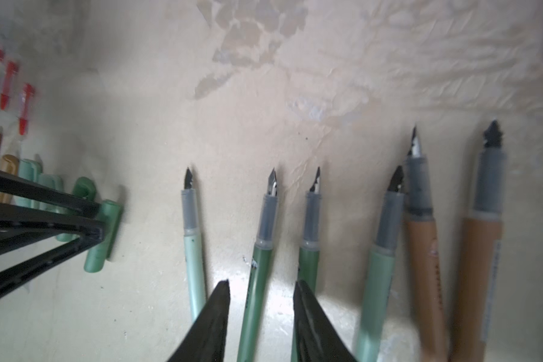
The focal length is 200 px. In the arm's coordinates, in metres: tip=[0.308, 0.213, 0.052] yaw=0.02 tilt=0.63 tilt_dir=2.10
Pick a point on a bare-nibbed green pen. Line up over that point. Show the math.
Bare-nibbed green pen: pixel (257, 266)
Where the gripper would land: (280, 267)
Offset right in the image ≈ -0.013 m
Offset up in the image ≈ 0.001 m
Image right, in the arm's axes = (cos(yaw), sin(yaw)) = (cos(0.02), sin(0.02)) = (1.000, 0.020)
Image up, in the arm's axes = (-sin(yaw), cos(yaw)) = (-0.020, 1.000)
Move = offset right × image right + offset up × image up = -0.013 × (1.000, 0.020) + 0.001 × (-0.020, 1.000) = (-0.013, 0.001) m
Goal = tip + move = (0.308, 0.213) + (-0.013, 0.001) = (0.295, 0.214) m
Length of the move = √((-0.013)² + 0.001²) = 0.013 m
Lined up before moving (within 0.02 m)? 0.013 < 0.02, so yes
